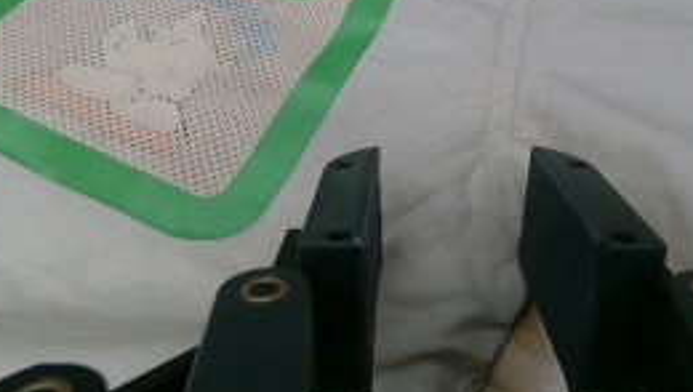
### Find which of the spot at pixel (267, 36) and the spot at pixel (203, 236) lies farther from the camera. Return JSON.
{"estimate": "spot at pixel (267, 36)"}

### Give an estimate of the distance between the spot at pixel (267, 238) and the spot at pixel (203, 236). Report lengths in centimeters. Return JSON.
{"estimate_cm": 1.3}

### Estimate the distance from the camera to the spot at pixel (267, 238). Report lengths in centimeters. Return JSON.
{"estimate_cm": 12.0}

